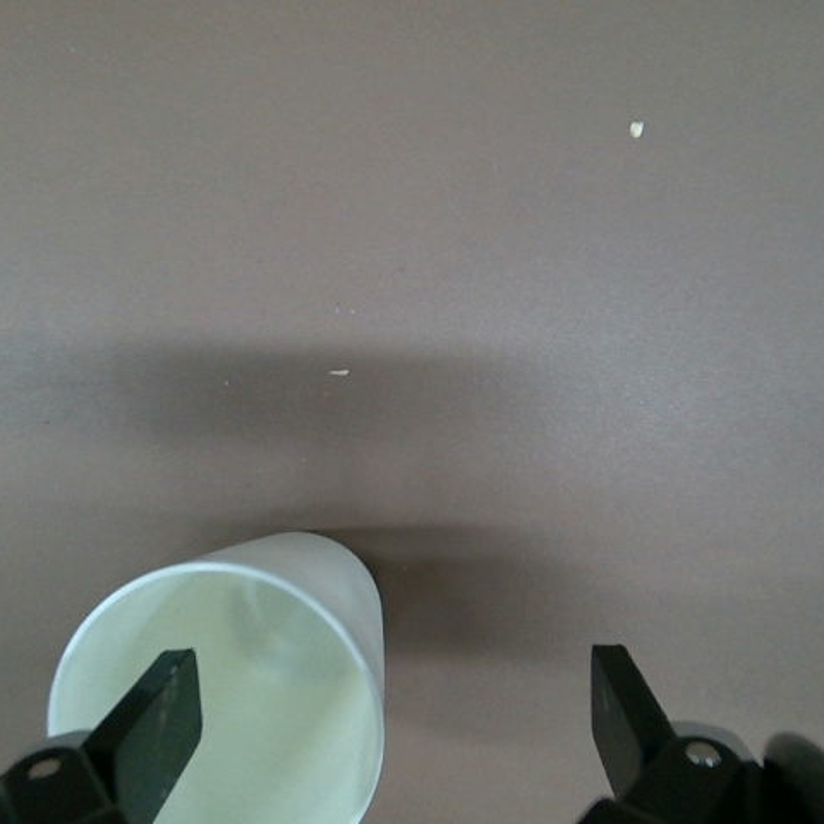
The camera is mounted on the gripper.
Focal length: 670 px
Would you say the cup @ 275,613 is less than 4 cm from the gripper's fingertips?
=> No
